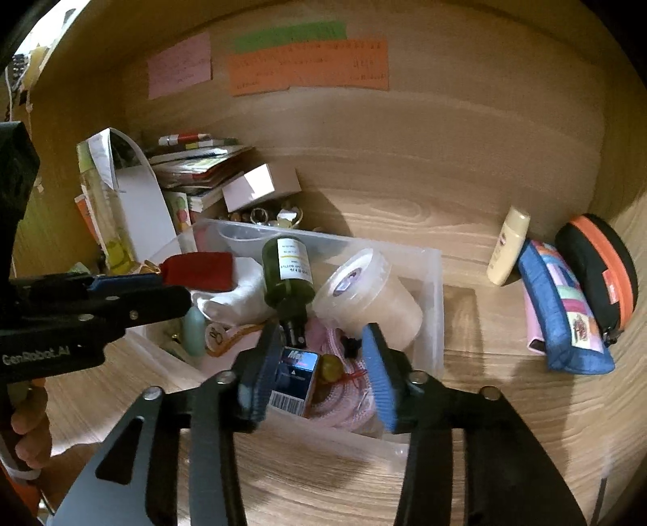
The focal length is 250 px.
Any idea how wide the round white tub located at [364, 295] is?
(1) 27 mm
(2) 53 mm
2
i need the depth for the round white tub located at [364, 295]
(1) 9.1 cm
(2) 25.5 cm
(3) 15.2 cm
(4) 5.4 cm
3
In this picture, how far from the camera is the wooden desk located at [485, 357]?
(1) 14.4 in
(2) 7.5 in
2
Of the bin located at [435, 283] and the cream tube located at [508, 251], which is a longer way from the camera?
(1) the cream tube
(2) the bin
1
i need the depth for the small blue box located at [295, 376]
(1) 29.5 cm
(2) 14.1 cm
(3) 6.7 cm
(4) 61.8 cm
2
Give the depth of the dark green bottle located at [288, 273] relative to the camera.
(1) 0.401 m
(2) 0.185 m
2
